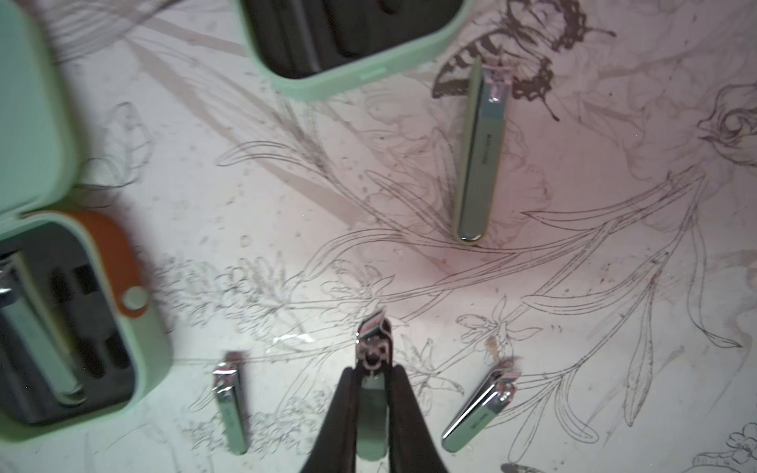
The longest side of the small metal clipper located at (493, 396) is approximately 2.3 in.
